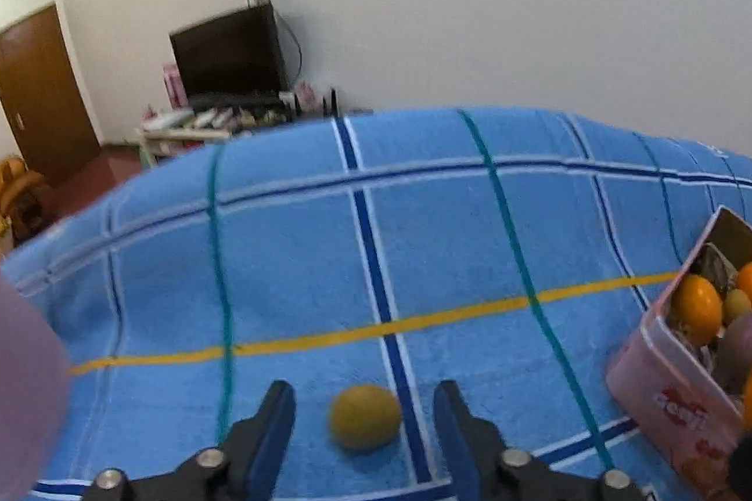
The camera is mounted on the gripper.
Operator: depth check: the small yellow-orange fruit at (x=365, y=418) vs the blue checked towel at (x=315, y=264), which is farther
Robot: the blue checked towel
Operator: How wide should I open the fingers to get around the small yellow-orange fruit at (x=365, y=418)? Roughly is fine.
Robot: 3 cm
